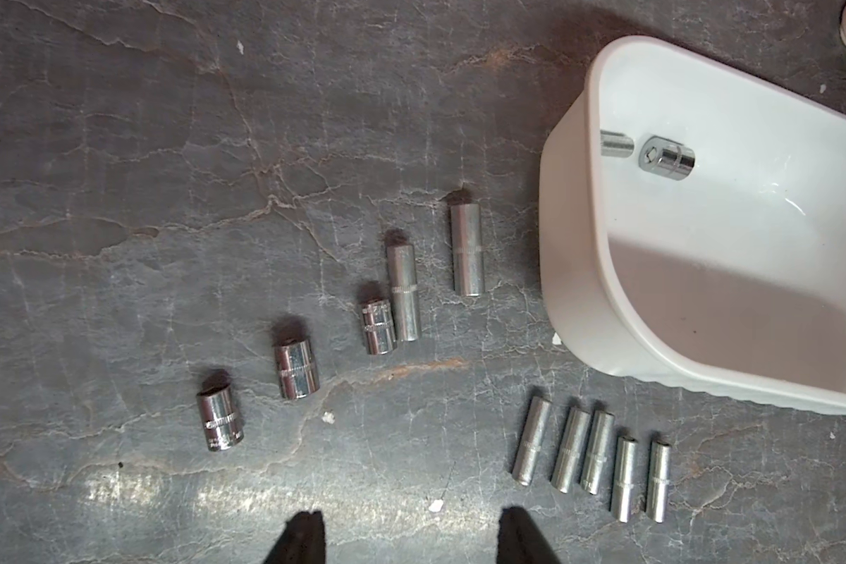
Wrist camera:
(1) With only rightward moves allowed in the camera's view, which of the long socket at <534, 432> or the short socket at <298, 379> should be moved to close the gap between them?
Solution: The short socket.
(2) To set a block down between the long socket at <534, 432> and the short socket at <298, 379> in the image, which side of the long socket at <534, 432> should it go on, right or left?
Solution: Left.
